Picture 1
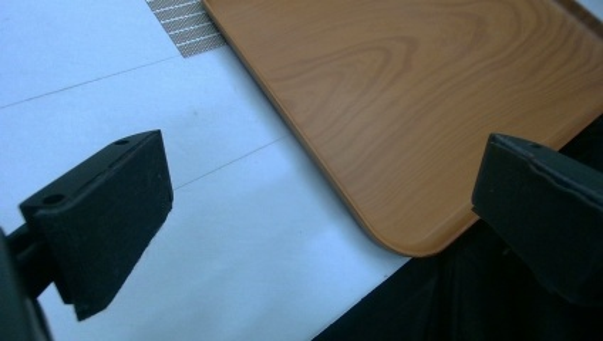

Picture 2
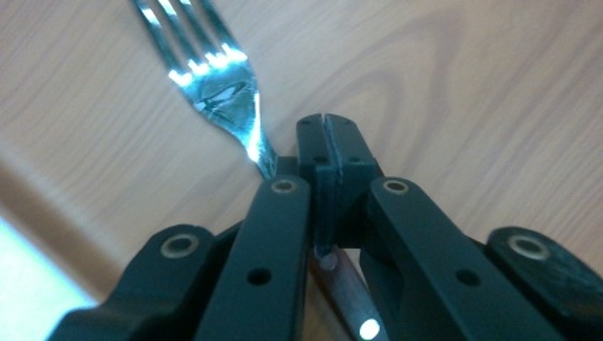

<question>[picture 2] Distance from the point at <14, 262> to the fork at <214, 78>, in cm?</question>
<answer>8.8 centimetres</answer>
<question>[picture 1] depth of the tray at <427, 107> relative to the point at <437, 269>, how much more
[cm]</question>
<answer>5.6 centimetres</answer>
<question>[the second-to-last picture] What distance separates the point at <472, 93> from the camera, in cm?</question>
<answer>25.6 centimetres</answer>
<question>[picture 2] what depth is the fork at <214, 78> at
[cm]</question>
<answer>10.3 centimetres</answer>
